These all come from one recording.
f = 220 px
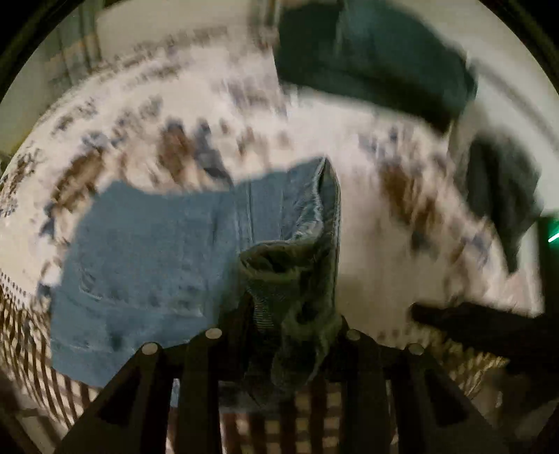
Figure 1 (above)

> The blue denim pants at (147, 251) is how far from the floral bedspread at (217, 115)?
Approx. 28.6cm
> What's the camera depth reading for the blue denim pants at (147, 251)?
Approx. 18.4cm
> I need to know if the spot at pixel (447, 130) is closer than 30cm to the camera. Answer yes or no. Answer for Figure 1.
No
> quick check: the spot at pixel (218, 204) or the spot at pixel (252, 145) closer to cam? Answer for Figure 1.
The spot at pixel (218, 204)
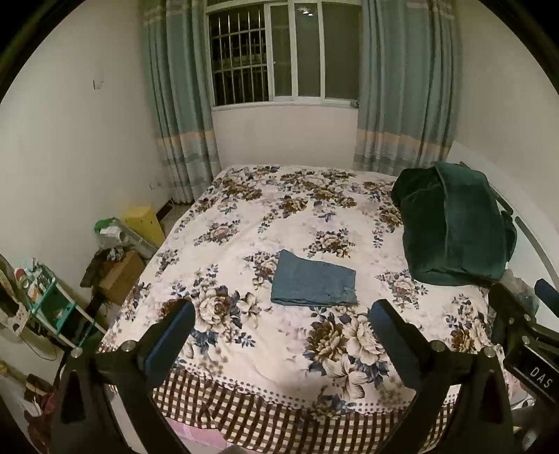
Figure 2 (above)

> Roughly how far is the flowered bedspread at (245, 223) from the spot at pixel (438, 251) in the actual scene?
Approx. 91.0cm
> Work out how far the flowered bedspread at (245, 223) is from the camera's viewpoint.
Approx. 107.4cm
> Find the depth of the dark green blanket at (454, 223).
Approx. 68.5cm
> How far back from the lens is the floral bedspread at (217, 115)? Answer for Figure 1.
Approx. 34.0cm
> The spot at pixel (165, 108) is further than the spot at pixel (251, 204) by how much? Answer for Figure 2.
Approx. 29.1cm
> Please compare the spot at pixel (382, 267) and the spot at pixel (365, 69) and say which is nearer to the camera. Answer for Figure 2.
The spot at pixel (382, 267)
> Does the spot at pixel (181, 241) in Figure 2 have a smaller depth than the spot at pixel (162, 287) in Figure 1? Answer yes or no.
No
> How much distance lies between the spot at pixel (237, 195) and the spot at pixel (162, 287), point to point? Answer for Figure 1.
Approx. 12.5cm
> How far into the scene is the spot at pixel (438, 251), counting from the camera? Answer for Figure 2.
Approx. 70.0cm
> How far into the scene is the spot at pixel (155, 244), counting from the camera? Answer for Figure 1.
Approx. 19.0cm
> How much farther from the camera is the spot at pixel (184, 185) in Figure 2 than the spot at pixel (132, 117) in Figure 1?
170.2cm
